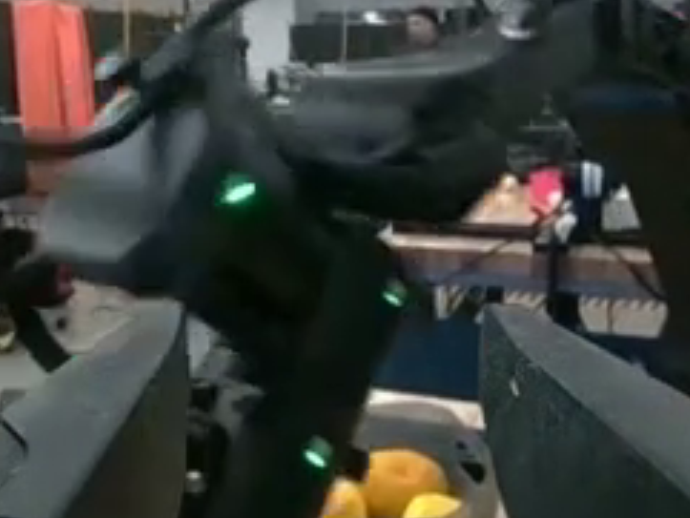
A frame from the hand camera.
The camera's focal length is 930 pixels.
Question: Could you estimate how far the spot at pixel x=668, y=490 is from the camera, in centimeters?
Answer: ~6.9 cm

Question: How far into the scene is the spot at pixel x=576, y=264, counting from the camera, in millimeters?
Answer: ~1735 mm

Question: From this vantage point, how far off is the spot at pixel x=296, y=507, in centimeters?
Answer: ~29.3 cm

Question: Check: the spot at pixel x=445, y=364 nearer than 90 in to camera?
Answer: yep

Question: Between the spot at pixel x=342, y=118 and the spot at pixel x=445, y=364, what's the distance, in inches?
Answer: ~55.0 in

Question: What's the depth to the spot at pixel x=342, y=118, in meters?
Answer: ~0.325 m

